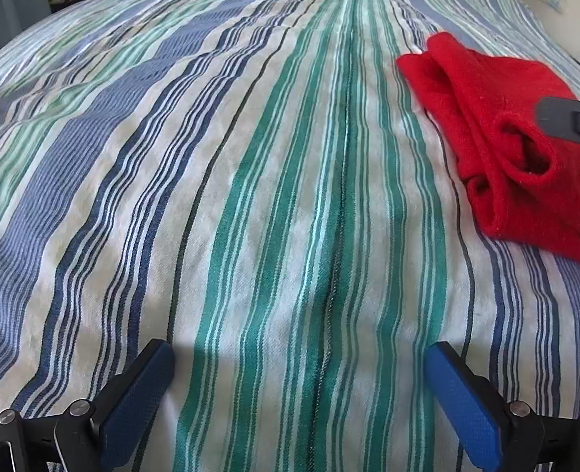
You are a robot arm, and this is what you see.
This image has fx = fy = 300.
Along the viewing direction, how far away is the point at column 198, row 33? Answer in a sentence. Answer: Looking through the camera, the point at column 198, row 33 is about 248 mm away.
Not the pixel distance, the real one: how far is the point at column 209, row 368 from the point at column 123, row 83? Answer in a sentence. Answer: The distance of the point at column 209, row 368 from the point at column 123, row 83 is about 219 mm.
distance from camera to the point at column 447, row 356? Answer in a sentence. Answer: The distance from the camera to the point at column 447, row 356 comes out to 80 mm.
Distance of the point at column 467, row 360 relative to the point at column 479, row 86? Answer in a sentence. Answer: distance from the point at column 479, row 86 to the point at column 467, row 360 is roughly 170 mm
Out of the point at column 123, row 83 and the point at column 209, row 368, which one is the farther away? Answer in a sentence. Answer: In this photo, of the point at column 123, row 83 and the point at column 209, row 368, the more distant one is the point at column 123, row 83.
Could you figure out which of the point at column 479, row 86 and the point at column 467, row 360 is farther away? Answer in a sentence. Answer: In this photo, of the point at column 479, row 86 and the point at column 467, row 360, the more distant one is the point at column 479, row 86.
So how far away from us is the point at column 137, row 313 in this picture? Answer in a sentence. Answer: The distance from the camera to the point at column 137, row 313 is 98 mm.
If you measured straight from the point at column 447, row 356 to the point at column 198, row 33 with a ruler, what would you get? Answer in a sentence. Answer: The actual distance between the point at column 447, row 356 and the point at column 198, row 33 is close to 329 mm.
